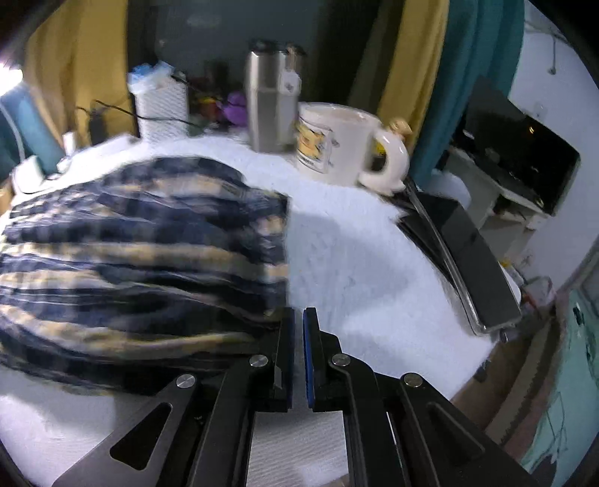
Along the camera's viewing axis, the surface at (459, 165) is 71 centimeters out.
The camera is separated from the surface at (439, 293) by 16 centimeters.
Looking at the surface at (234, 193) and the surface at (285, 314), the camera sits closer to the surface at (285, 314).
